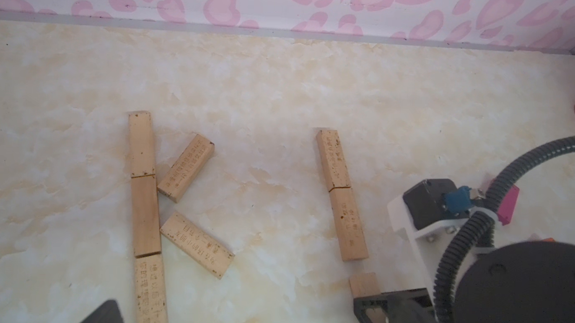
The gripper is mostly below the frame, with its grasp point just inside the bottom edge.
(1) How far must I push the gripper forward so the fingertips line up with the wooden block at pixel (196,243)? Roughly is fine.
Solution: 6 in.
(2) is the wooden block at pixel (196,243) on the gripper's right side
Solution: No.
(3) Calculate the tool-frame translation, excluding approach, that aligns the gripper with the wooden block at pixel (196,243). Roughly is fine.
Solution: Left 2 in, then down 4 in.
